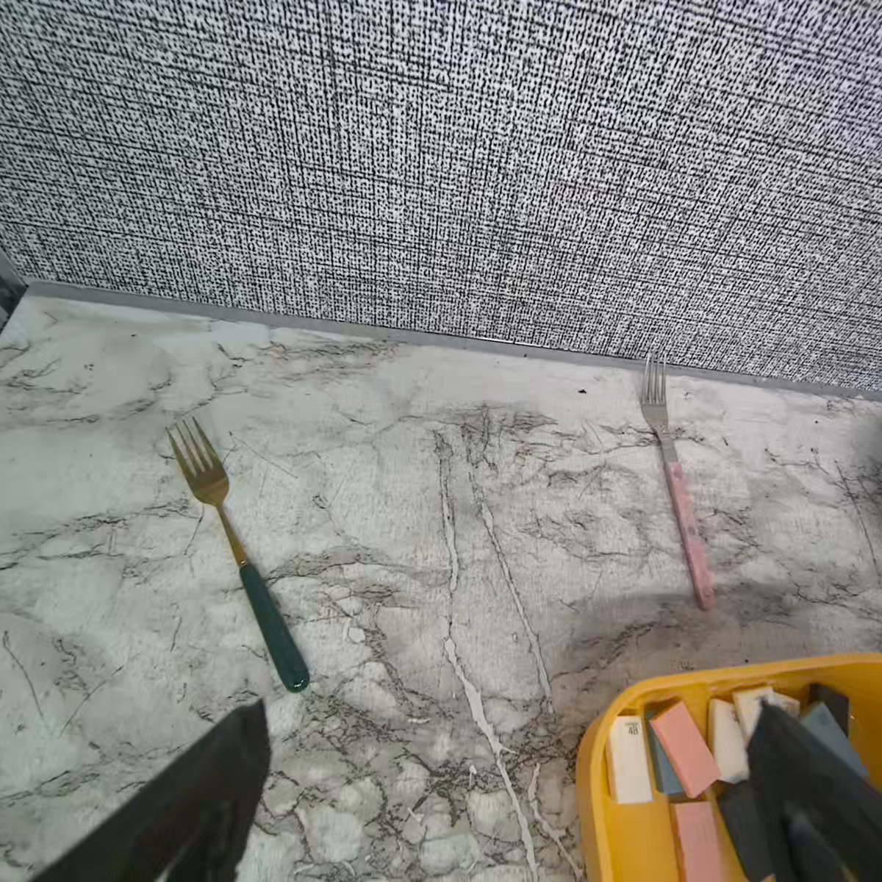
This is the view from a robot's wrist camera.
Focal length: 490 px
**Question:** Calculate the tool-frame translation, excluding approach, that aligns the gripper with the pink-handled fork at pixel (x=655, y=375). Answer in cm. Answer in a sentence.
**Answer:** In the gripper frame, pointing the fingers straight at the pink-handled fork at pixel (x=655, y=375) calls for a shift of 14.8 cm to the right and 6.3 cm down.

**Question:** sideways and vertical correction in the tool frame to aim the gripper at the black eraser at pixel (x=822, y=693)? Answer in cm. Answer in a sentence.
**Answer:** The sideways and vertical offset from the gripper's axis to the black eraser at pixel (x=822, y=693) is 21.5 cm to the right and 19.4 cm down.

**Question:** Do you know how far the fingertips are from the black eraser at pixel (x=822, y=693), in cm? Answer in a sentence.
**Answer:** The separation between the fingertips and the black eraser at pixel (x=822, y=693) measures 33.1 cm.

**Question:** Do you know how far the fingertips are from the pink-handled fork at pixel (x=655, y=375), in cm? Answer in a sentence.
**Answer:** The separation between the fingertips and the pink-handled fork at pixel (x=655, y=375) measures 41.0 cm.

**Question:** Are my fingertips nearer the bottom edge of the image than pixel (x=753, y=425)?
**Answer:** Yes.

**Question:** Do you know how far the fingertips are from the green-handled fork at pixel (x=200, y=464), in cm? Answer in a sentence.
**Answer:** The separation between the fingertips and the green-handled fork at pixel (x=200, y=464) measures 32.7 cm.

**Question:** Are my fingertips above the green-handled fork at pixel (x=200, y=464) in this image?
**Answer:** No.

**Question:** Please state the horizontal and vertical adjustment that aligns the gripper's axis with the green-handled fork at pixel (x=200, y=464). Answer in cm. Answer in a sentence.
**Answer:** Aligning the claw with the green-handled fork at pixel (x=200, y=464) in the gripper frame takes 20.8 cm to the left and 7.7 cm down.

